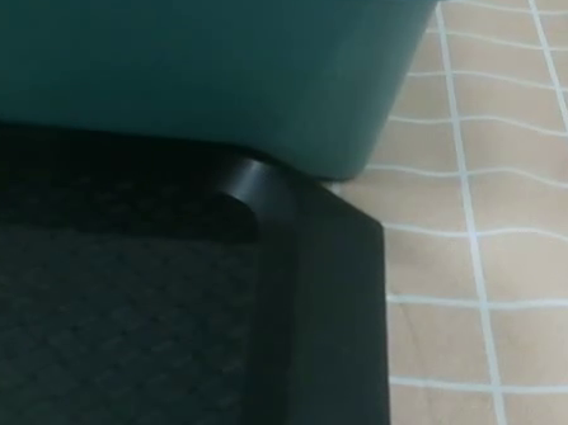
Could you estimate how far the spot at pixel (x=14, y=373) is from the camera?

324 millimeters

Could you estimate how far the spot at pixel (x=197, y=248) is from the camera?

380 millimeters

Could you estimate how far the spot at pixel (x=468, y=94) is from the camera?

494 millimeters

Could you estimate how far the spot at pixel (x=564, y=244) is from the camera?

403 millimeters

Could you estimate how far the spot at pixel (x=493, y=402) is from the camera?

331 millimeters

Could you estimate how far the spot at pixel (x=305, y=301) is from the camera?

326 millimeters

